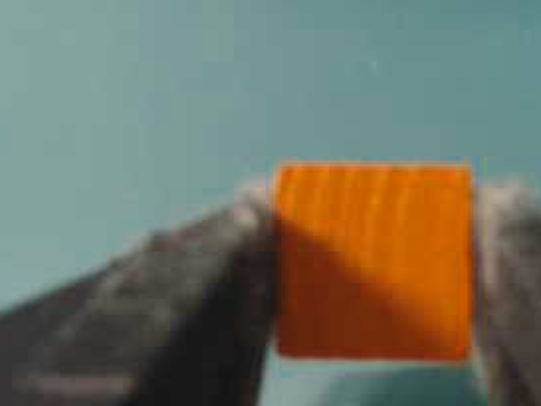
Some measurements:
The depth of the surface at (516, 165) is 0.323 metres.
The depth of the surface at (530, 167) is 0.322 metres.
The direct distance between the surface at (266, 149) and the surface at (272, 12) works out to 0.036 metres.
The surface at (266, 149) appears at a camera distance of 0.334 metres.
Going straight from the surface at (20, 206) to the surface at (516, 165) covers 0.130 metres.
